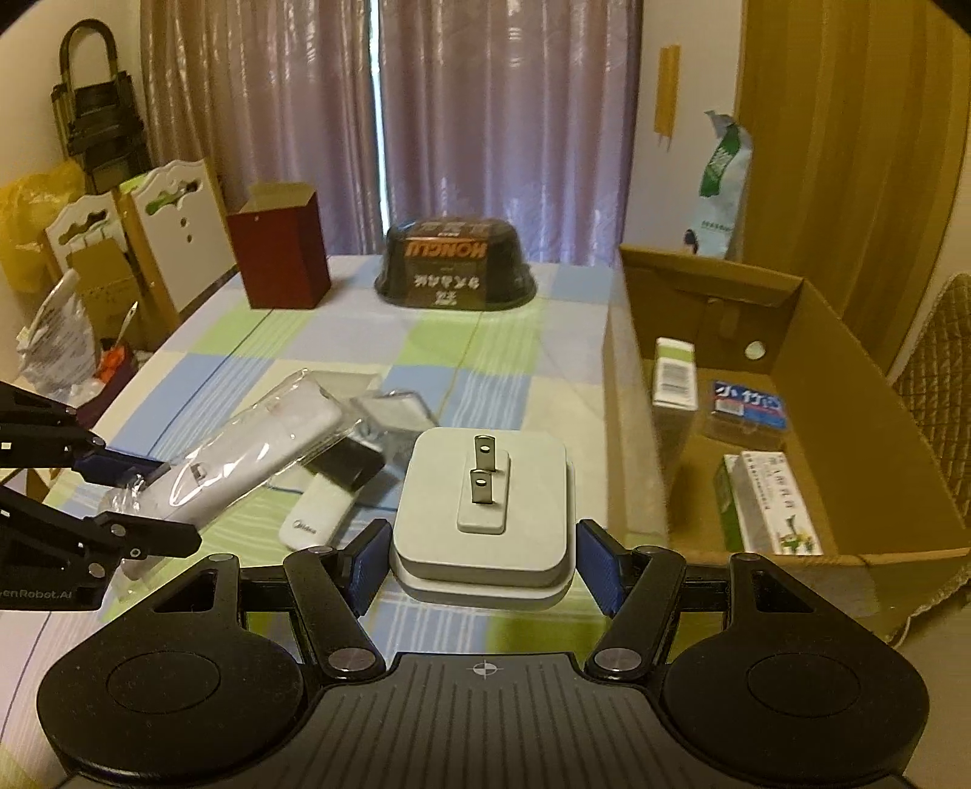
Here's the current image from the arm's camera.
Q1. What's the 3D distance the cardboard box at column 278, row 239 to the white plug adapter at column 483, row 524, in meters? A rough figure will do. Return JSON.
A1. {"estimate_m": 0.50}

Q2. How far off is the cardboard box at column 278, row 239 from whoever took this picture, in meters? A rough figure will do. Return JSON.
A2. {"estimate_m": 0.48}

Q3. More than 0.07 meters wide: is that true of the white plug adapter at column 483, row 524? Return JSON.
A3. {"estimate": false}

